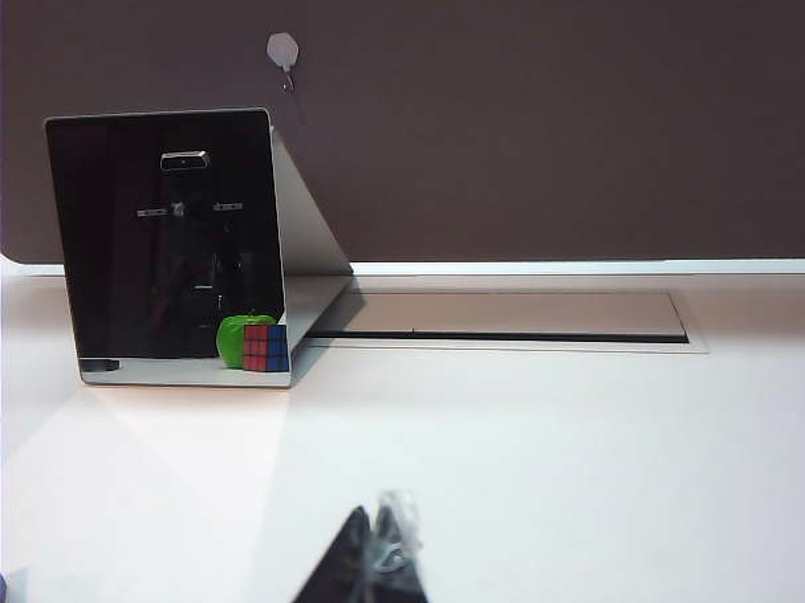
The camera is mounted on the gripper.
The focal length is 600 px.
The fingertips would draw level with the green apple located at <231, 330> after a forward move of 351 mm.
In the left-right direction, the green apple located at <231, 330> is displaced from the claw by 169 mm to the left.
